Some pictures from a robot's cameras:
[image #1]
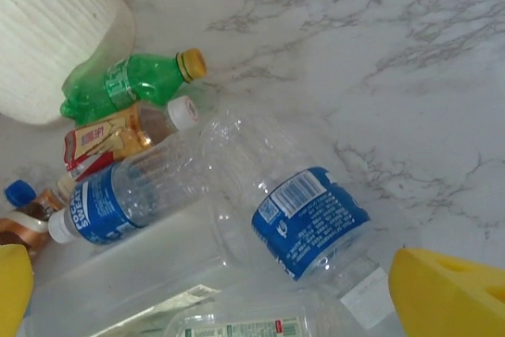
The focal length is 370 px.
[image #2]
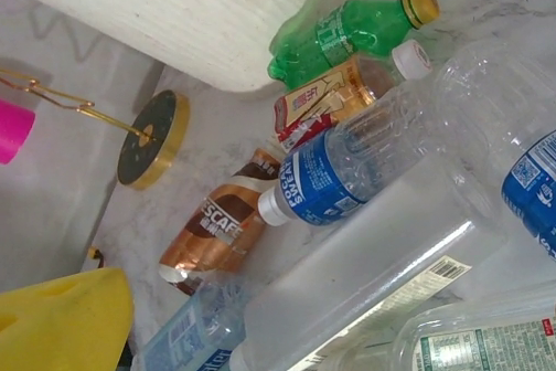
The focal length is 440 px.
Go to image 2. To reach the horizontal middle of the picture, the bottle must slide left.
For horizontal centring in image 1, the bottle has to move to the right.
